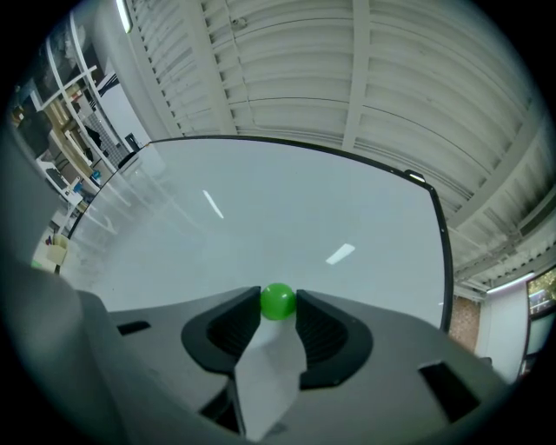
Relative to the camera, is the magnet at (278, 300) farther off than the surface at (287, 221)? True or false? false
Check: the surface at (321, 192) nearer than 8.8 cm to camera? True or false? false
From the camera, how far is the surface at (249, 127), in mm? 1545
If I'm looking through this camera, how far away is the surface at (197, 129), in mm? 1912
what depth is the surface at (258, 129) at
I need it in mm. 1523
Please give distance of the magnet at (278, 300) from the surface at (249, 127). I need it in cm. 199.8
